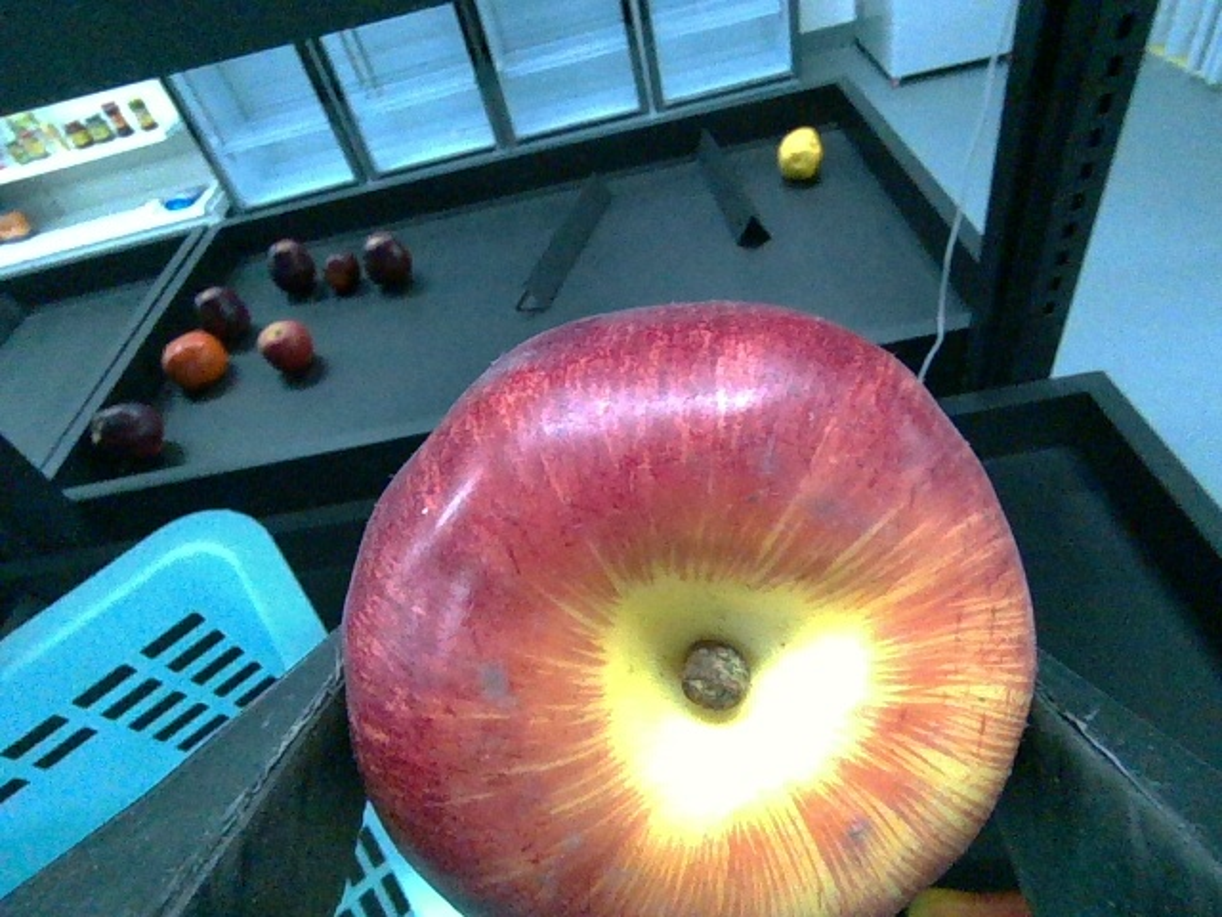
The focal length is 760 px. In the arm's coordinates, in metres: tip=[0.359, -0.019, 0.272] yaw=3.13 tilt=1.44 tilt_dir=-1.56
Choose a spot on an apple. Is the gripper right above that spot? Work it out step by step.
Apple: at (697, 612)
Going straight down, the gripper lands at: (670, 638)
Gap right in the image: about 0.006 m
Gap up in the image: about -0.019 m, after correcting for the viewing angle (in raw pixels, the point is above the landing spot)
Image right, in the arm's axes = (cos(yaw), sin(yaw)) = (cos(3.13), sin(3.13)) = (-1.000, 0.012)
Image up, in the arm's axes = (-sin(yaw), cos(yaw)) = (-0.012, -1.000)
Move = gap right * image right + gap up * image up = 0.006 * (-1.000, 0.012) + (-0.019) * (-0.012, -1.000) = (-0.006, 0.019) m
Target = tip + move = (0.359, -0.019) + (-0.006, 0.019) = (0.353, 0.000) m
Length of the move = sqrt((-0.006)^2 + 0.019^2) = 0.01992 m
Lined up (within 0.02 m)? 0.01992 < 0.02, so yes
